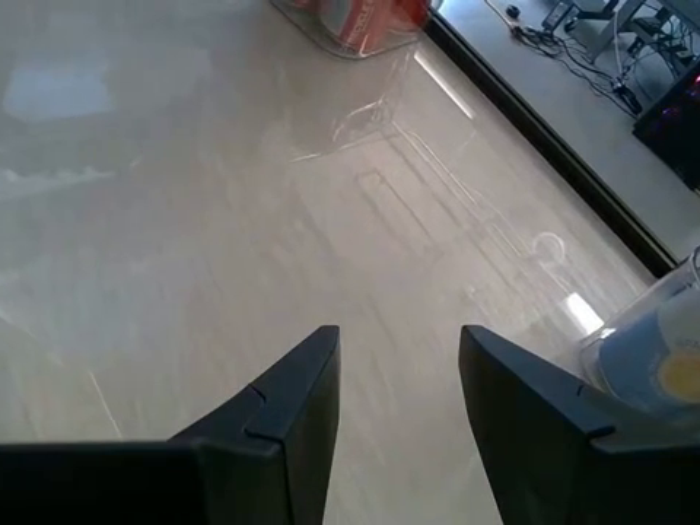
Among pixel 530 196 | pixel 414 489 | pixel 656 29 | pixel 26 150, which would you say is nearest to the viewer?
pixel 414 489

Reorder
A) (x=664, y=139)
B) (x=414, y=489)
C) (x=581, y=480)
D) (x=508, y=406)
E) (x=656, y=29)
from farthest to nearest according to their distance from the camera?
(x=656, y=29)
(x=664, y=139)
(x=414, y=489)
(x=508, y=406)
(x=581, y=480)

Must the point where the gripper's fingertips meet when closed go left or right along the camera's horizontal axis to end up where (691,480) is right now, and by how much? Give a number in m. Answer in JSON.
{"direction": "right", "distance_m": 0.017}

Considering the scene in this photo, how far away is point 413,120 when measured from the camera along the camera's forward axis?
430 millimetres

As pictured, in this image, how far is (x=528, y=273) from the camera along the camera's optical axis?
36.7 centimetres

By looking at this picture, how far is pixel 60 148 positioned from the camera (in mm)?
291

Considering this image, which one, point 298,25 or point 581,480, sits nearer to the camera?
point 581,480

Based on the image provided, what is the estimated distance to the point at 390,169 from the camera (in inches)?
15.05

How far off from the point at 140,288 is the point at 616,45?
3586 mm

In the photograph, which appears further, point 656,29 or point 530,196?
point 656,29

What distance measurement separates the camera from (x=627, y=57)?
295.9cm

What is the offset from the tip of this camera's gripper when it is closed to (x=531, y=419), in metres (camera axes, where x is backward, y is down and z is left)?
(0.039, 0.005, -0.014)

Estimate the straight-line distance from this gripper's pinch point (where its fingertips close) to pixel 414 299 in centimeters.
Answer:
21.0

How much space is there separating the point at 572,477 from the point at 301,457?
36 mm

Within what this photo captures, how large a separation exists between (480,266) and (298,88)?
8.33 inches

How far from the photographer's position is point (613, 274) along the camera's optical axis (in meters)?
0.40

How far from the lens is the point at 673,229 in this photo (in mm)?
2202

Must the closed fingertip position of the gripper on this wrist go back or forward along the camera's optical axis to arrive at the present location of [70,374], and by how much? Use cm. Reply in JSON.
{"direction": "forward", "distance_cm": 11.5}

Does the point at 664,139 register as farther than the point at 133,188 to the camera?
Yes

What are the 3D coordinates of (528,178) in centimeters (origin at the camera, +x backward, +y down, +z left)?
(-44.0, -7.9, -16.8)

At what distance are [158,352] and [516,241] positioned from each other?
28.1cm

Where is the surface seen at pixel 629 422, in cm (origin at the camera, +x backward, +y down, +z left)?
(-6.1, 2.1, -3.7)

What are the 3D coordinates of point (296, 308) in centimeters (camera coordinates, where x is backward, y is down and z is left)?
(-28.3, 2.7, 3.1)

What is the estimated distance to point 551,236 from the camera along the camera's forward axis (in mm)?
403

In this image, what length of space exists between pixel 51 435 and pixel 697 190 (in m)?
3.09

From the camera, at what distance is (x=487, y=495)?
25.7 centimetres

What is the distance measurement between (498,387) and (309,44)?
43.2 cm
